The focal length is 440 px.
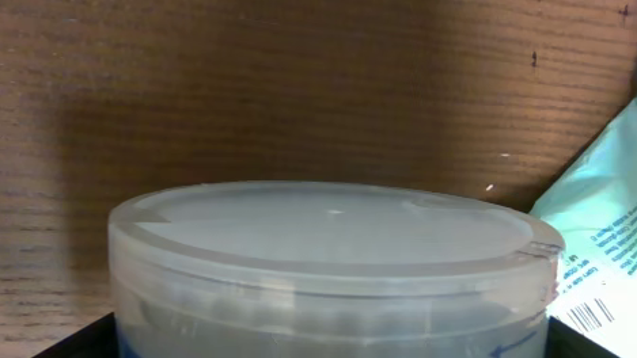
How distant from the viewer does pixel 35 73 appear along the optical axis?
108mm

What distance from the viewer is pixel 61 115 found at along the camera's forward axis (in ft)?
0.361

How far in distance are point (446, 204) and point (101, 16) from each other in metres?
0.103

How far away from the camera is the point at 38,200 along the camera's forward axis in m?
0.111

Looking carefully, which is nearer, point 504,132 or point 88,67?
point 88,67

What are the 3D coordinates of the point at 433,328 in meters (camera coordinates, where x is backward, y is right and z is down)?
(-0.065, 0.017, 0.022)

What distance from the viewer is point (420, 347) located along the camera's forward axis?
0.064 metres

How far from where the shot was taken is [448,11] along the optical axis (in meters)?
0.129

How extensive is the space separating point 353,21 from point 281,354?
0.094 metres

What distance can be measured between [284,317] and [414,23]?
3.85 inches

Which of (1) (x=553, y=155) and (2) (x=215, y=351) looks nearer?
(2) (x=215, y=351)

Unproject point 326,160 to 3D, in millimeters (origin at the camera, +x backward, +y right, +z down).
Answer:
(-126, 2, -5)

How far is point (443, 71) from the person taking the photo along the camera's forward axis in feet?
0.429

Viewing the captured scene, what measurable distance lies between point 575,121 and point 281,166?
0.098 m

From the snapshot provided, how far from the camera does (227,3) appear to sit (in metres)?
0.116

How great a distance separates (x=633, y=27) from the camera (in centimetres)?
14.4

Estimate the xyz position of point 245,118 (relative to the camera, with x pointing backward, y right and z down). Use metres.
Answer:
(-0.120, -0.020, -0.016)

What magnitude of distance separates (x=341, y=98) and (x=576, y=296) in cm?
8.2

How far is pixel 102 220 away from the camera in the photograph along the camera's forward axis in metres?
0.114

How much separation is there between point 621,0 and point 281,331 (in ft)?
0.508

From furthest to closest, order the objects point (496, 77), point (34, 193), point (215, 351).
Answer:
point (496, 77) > point (34, 193) > point (215, 351)

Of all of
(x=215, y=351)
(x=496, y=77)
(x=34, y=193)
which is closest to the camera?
(x=215, y=351)
